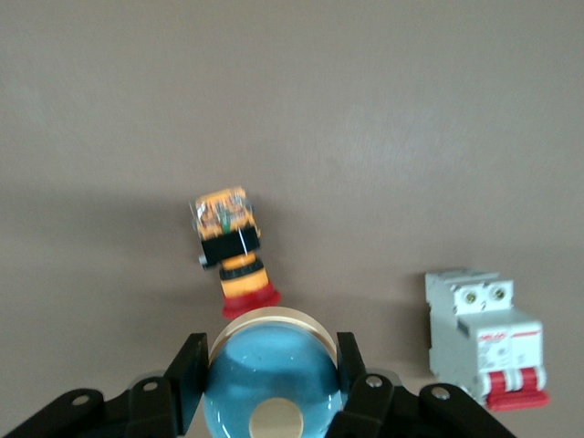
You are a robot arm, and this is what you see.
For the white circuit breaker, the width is 0.070m.
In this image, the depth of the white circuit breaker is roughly 0.186m.
